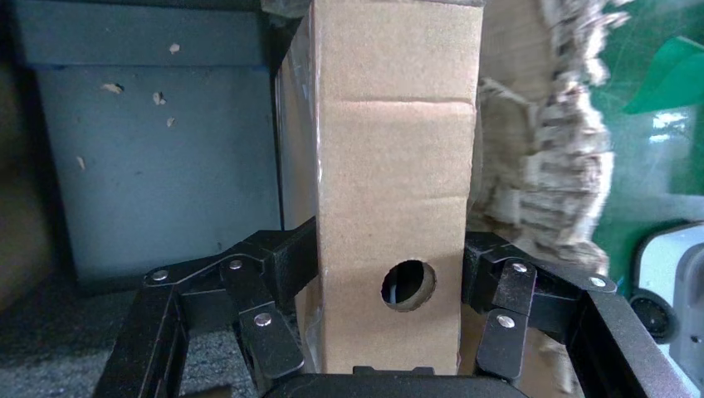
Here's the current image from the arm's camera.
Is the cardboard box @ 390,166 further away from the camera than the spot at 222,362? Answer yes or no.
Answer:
no
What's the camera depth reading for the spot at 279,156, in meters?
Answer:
around 0.323 m
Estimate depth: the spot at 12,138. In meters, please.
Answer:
around 0.273 m
